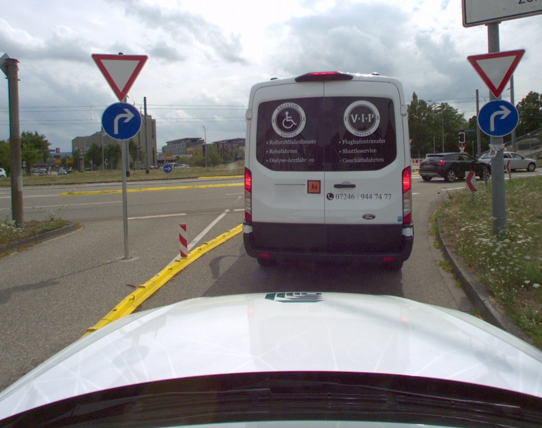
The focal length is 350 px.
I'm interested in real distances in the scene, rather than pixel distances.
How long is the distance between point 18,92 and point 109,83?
3903 millimetres

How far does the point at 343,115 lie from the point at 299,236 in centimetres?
143

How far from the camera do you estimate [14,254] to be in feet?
20.5

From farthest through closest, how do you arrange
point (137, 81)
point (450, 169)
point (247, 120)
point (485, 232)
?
point (450, 169) > point (137, 81) > point (485, 232) > point (247, 120)

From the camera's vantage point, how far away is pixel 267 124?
4035 mm

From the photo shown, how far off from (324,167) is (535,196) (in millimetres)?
9464

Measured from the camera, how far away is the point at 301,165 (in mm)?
3919

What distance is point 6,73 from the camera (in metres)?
7.51

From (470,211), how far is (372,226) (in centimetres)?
525

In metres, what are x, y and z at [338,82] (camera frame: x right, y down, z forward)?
(0.79, -1.51, 3.82)

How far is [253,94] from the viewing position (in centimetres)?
406

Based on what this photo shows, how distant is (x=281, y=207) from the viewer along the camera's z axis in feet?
13.2

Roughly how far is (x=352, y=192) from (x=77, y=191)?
18.7 meters

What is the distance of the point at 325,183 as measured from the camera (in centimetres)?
387

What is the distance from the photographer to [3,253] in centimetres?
625

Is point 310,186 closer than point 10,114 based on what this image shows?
Yes

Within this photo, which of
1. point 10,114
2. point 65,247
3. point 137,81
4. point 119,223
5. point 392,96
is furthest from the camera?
point 119,223

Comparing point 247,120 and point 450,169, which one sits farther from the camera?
point 450,169

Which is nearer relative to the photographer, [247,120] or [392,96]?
[392,96]

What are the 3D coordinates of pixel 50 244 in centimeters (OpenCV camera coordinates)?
(-419, 52, 702)

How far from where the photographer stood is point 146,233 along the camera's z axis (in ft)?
24.9

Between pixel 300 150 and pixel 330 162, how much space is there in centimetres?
38

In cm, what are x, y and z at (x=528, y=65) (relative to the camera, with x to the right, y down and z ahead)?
(406, -229, 497)
